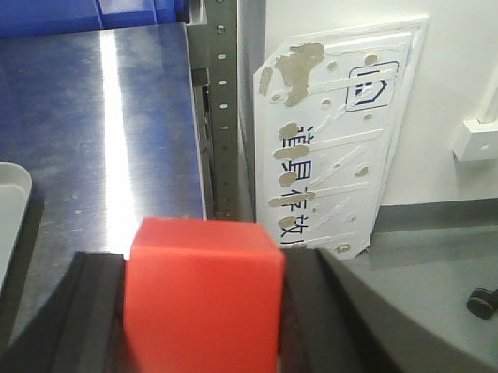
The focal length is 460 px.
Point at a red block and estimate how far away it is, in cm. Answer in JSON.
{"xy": [204, 279], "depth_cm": 9.3}
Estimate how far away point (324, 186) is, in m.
1.008
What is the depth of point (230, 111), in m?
0.802
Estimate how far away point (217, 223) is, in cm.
11.6
